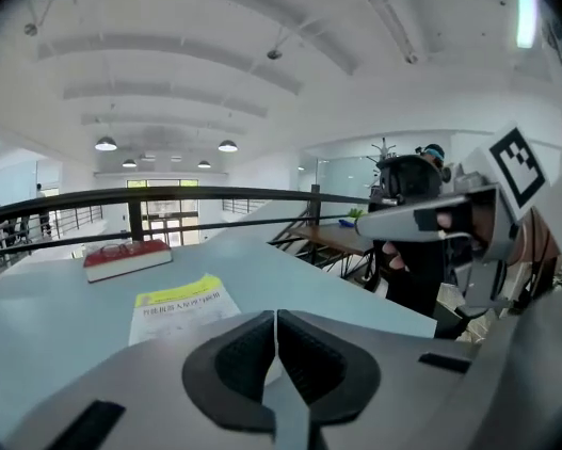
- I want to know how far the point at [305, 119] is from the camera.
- 3.85 meters
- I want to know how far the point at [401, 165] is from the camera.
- 0.50 meters
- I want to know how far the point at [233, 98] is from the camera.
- 3.73 meters
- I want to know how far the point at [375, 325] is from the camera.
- 0.25 meters
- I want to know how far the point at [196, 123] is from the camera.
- 4.51 meters
